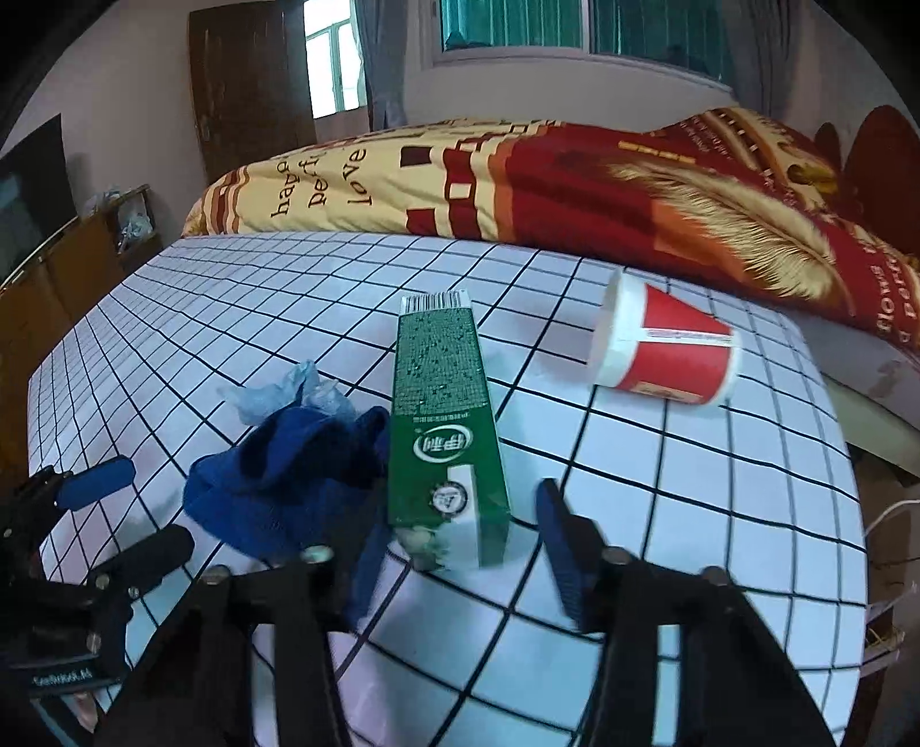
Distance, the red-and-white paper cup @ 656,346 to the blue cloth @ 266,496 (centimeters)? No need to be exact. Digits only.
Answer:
18
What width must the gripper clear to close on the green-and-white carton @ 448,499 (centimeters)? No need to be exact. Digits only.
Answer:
4
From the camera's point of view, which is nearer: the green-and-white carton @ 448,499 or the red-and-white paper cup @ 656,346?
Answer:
green-and-white carton
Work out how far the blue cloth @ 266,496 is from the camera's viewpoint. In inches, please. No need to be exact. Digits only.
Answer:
4
